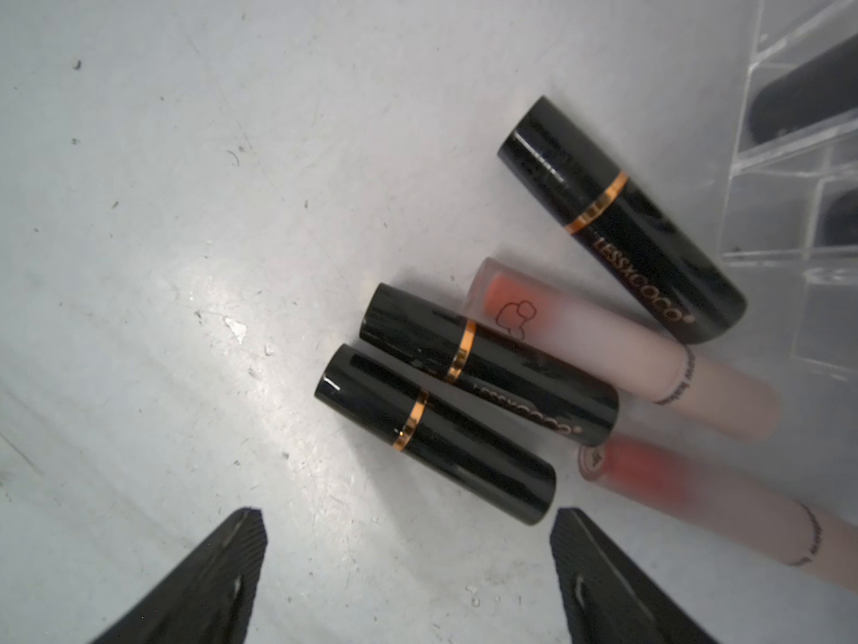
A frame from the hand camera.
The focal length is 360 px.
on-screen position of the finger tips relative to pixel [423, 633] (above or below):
above
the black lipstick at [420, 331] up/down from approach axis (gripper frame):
up 4 cm
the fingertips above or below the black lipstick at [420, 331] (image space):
below
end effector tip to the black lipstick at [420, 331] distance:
5 cm
